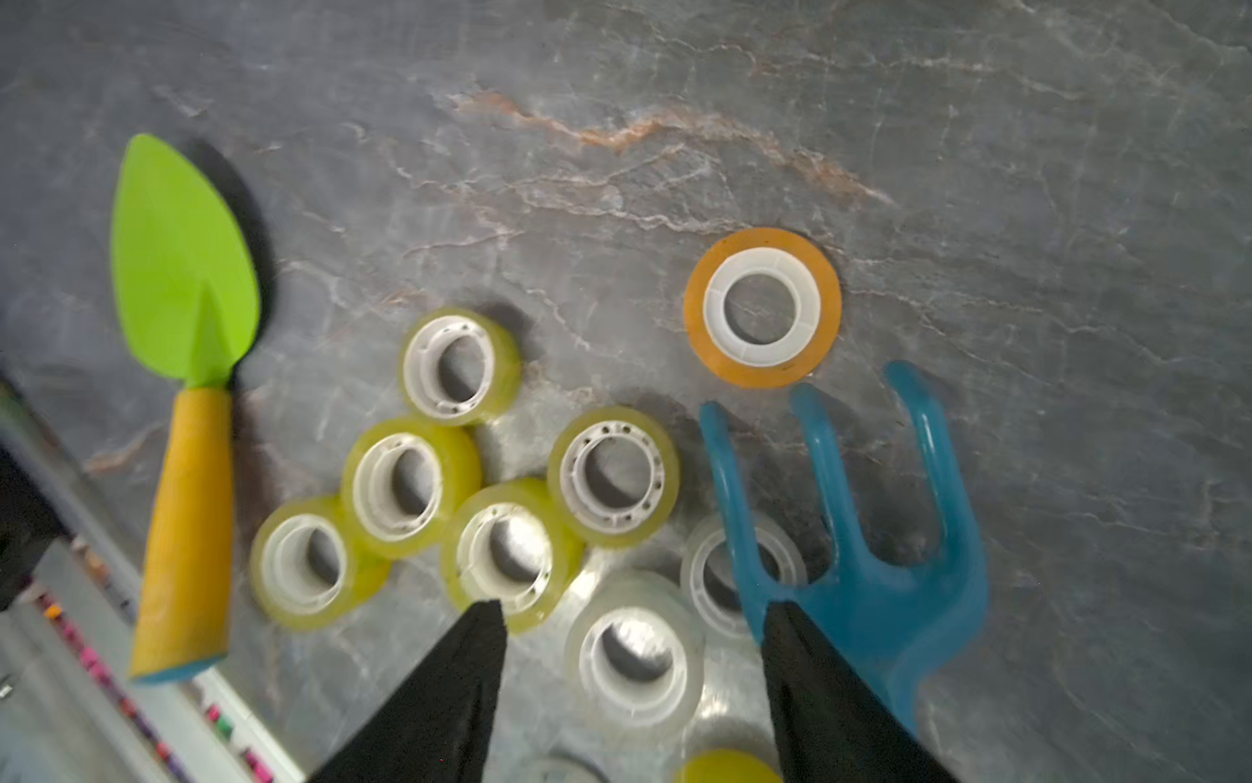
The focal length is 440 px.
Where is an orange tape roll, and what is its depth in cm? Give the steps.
Position in the image: (776, 254)
Opposite edges: (684, 307), (841, 307)
Span in the image = 841 - 684 = 157 px
Physical span ~ 5.4 cm
Distance from the camera = focal length * physical span / span in the image = 440 * 5.4 / 157 = 15.1 cm
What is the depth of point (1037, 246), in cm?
14.9
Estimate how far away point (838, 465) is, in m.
0.142
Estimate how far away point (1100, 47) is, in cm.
15.0
